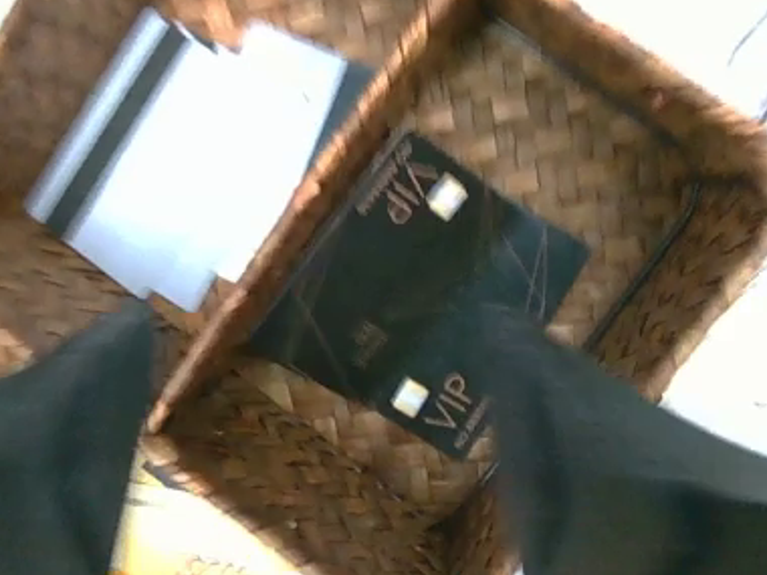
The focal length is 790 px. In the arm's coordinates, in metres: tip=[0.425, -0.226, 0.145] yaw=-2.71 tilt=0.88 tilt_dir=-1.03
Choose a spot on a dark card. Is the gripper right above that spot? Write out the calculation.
Dark card: at (424, 247)
Where the gripper would land: (380, 280)
Gap right in the picture ≈ 0.015 m
Gap up in the picture ≈ 0.011 m
Picture right, in the arm's axes = (cos(yaw), sin(yaw)) = (cos(-2.71), sin(-2.71)) = (-0.908, -0.418)
Picture up, in the arm's axes = (-sin(yaw), cos(yaw)) = (0.418, -0.908)
Move = gap right × picture right + gap up × picture up = 0.015 × (-0.908, -0.418) + 0.011 × (0.418, -0.908) = (-0.009, -0.016) m
Target = tip + move = (0.425, -0.226) + (-0.009, -0.016) = (0.416, -0.242) m
Length of the move = √((-0.009)² + (-0.016)²) = 0.018 m
Lined up (within 0.02 m)? 0.018 < 0.02, so yes
